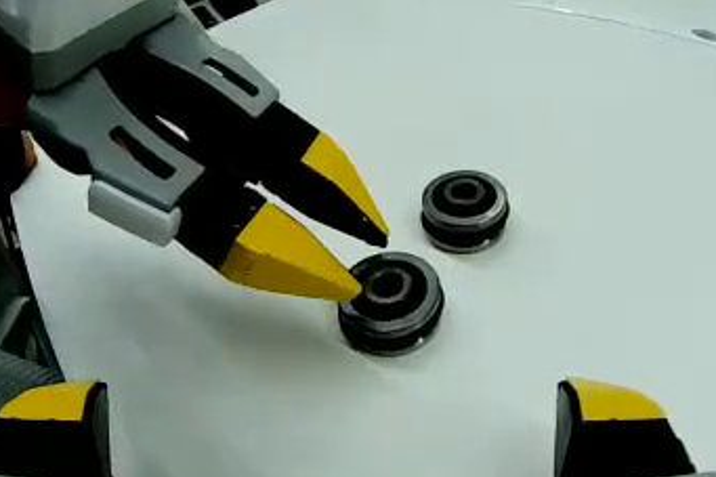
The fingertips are 3.5 centimetres off the table.
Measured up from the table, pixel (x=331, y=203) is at 5.4 centimetres.
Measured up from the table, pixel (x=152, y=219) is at 8.4 centimetres.
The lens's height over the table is 15.6 centimetres.
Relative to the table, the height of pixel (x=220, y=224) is 7.4 centimetres.
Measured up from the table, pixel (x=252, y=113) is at 8.8 centimetres.
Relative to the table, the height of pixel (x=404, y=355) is 0.0 centimetres.
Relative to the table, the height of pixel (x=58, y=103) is 12.3 centimetres.
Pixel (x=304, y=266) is 5.5 centimetres above the table.
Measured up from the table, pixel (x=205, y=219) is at 7.6 centimetres.
